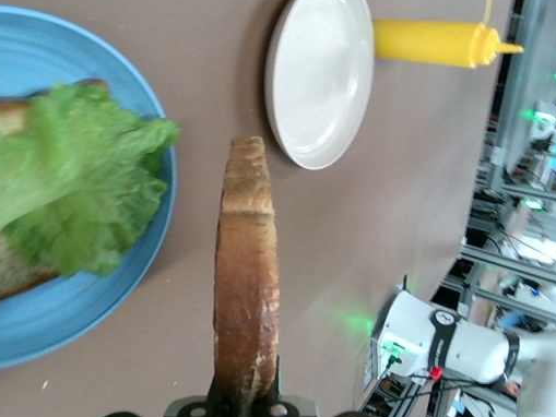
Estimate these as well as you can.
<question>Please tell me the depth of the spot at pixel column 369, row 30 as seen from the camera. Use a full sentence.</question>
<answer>Seen from the camera, the spot at pixel column 369, row 30 lies at a depth of 505 millimeters.</answer>
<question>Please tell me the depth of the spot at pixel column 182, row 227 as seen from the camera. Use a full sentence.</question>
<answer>Seen from the camera, the spot at pixel column 182, row 227 lies at a depth of 377 millimeters.</answer>
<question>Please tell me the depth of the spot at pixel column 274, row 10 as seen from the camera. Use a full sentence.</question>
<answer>Seen from the camera, the spot at pixel column 274, row 10 lies at a depth of 402 millimeters.</answer>
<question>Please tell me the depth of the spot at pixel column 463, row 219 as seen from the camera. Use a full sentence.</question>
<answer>Seen from the camera, the spot at pixel column 463, row 219 lies at a depth of 1502 millimeters.</answer>
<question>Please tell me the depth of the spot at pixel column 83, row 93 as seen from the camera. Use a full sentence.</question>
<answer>Seen from the camera, the spot at pixel column 83, row 93 lies at a depth of 258 millimeters.</answer>
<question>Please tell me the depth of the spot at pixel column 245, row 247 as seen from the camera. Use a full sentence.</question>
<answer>Seen from the camera, the spot at pixel column 245, row 247 lies at a depth of 114 millimeters.</answer>
